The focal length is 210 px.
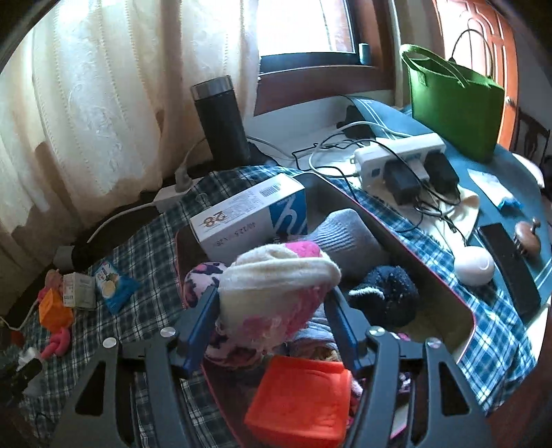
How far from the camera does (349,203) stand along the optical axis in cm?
20.2

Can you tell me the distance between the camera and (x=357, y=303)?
14.5 centimetres

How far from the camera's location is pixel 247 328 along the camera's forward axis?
10.4 centimetres

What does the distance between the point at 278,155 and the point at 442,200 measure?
1.115 feet

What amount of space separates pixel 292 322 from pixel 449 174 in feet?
1.170

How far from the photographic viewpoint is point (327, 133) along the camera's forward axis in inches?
23.76

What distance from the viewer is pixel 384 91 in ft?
2.274

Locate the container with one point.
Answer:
[445,322]

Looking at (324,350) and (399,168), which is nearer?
(324,350)

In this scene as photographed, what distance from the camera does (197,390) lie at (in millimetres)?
147

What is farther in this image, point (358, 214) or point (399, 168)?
point (399, 168)

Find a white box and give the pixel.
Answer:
(247, 213)

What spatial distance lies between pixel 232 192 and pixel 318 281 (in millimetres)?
257

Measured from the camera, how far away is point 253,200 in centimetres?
19.7

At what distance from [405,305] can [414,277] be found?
2.8 centimetres

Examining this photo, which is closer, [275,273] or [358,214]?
[275,273]

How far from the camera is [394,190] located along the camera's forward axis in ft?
0.985

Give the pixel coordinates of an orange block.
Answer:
(300, 399)

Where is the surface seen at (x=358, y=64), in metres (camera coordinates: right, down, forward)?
(0.382, -0.745, 0.642)

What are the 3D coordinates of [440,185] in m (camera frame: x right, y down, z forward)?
(0.284, -0.085, 0.266)
